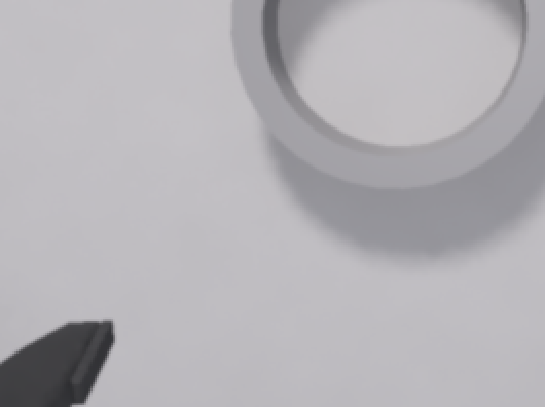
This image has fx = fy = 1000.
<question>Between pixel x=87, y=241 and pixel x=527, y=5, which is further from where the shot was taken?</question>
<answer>pixel x=87, y=241</answer>
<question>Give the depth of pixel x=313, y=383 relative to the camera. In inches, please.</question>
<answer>13.0 inches</answer>
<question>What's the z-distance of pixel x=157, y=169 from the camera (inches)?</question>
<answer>12.9 inches</answer>
